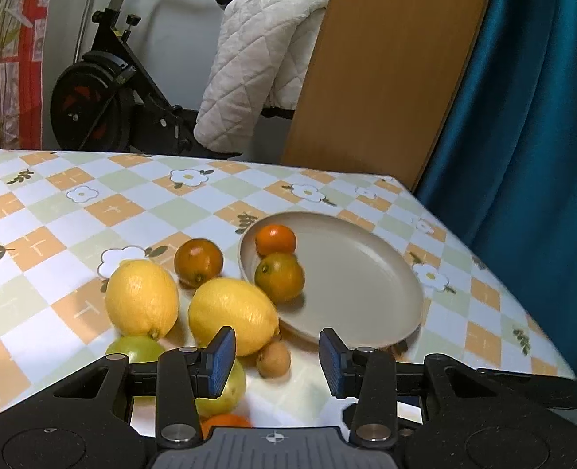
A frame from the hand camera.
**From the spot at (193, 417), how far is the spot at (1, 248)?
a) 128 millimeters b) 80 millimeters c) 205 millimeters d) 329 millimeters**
d

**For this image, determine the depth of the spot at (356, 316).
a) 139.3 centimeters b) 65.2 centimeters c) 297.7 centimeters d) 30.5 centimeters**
d

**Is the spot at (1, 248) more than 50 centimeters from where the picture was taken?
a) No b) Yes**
a

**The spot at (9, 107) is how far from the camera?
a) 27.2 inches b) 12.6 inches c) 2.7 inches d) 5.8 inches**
a

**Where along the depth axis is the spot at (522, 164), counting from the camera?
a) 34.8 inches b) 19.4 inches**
b

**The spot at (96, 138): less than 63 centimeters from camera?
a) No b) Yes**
a

